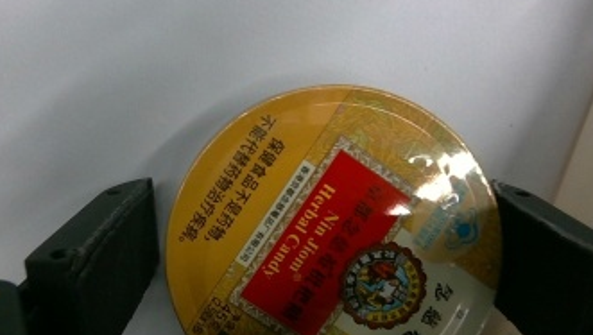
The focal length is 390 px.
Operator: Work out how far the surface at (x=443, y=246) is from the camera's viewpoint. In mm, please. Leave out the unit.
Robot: 80
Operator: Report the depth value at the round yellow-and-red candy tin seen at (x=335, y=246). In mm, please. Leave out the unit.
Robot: 78
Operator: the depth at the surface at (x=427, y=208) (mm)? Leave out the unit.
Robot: 80
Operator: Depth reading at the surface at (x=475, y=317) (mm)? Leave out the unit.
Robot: 81
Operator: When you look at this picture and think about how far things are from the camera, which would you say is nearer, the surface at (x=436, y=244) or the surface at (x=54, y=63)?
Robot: surface at (x=436, y=244)
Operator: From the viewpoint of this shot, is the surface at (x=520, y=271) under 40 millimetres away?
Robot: No.
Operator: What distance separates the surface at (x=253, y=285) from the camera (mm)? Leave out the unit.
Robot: 77
